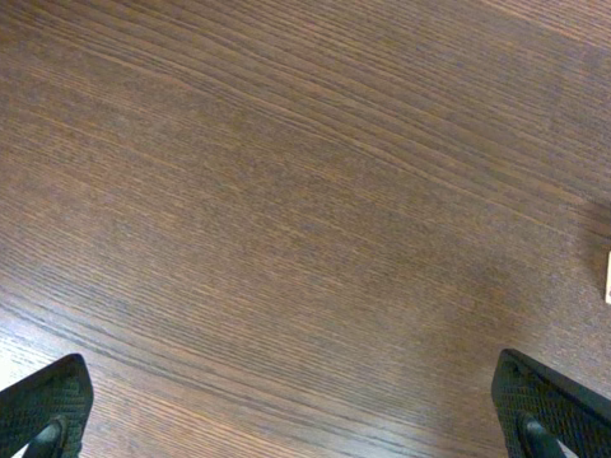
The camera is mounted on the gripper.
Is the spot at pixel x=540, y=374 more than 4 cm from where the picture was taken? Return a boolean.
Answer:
True
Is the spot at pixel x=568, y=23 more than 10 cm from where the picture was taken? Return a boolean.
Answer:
True
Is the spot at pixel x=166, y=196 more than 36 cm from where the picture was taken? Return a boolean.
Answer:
False
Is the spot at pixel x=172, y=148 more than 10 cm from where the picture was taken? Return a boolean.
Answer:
True
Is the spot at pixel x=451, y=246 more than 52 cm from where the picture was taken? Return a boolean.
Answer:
False
